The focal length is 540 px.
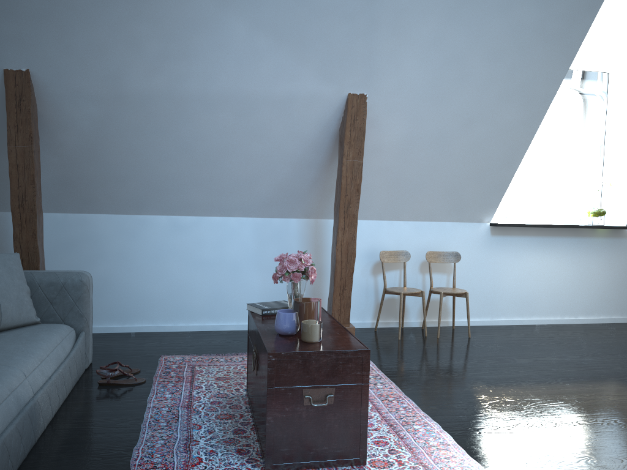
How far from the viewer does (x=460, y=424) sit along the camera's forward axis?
272cm

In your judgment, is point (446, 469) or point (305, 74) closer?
point (446, 469)

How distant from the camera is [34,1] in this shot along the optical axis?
10.3 ft

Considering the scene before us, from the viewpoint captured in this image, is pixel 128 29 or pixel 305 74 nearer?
pixel 128 29

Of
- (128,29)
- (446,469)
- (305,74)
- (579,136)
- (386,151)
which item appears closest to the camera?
(446,469)

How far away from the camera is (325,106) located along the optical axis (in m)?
3.89

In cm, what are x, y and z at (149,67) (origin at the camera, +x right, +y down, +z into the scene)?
(-106, -108, 350)

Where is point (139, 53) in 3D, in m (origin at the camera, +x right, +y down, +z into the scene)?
(-1.10, -1.15, 3.43)

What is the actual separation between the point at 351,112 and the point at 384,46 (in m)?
0.50

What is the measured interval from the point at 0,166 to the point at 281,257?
2.41 meters

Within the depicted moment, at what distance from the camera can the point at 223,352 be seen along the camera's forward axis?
3.88 m

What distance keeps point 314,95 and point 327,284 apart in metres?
1.67

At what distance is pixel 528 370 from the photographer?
144 inches

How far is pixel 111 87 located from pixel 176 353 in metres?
1.86

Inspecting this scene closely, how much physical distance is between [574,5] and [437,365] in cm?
257

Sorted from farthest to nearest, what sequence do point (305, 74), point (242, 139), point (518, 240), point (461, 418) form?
point (518, 240) → point (242, 139) → point (305, 74) → point (461, 418)

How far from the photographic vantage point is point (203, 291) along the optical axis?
4494mm

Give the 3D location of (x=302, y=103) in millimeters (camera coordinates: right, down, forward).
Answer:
(-76, -933, 3839)

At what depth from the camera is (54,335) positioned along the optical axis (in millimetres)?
2978

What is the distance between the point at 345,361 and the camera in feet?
7.27

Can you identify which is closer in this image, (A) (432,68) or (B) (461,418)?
(B) (461,418)

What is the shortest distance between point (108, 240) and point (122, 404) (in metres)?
1.80

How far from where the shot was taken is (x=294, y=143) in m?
4.07
